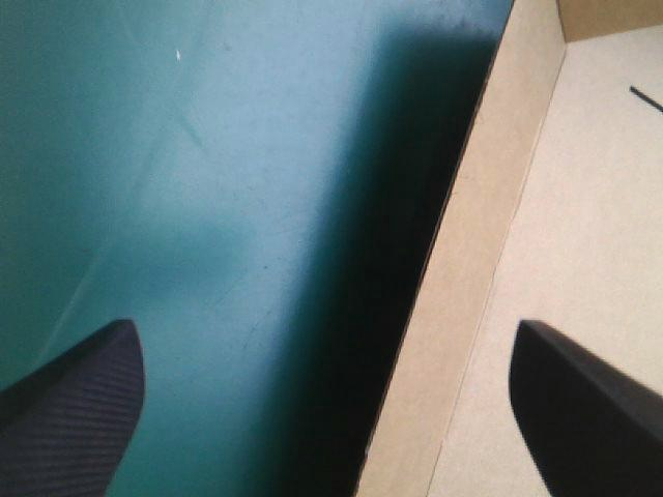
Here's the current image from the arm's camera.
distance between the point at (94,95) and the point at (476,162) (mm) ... 160
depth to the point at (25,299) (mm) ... 196
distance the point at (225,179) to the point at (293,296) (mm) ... 63
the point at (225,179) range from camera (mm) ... 224
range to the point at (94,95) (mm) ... 203
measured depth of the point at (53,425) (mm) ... 84
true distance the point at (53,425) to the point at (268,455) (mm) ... 172
